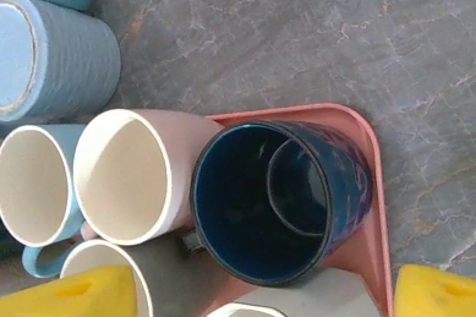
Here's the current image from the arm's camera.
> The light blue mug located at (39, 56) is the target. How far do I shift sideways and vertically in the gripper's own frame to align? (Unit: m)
left 0.169 metres; down 0.050 metres
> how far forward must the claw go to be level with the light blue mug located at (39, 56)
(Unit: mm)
about 269 millimetres
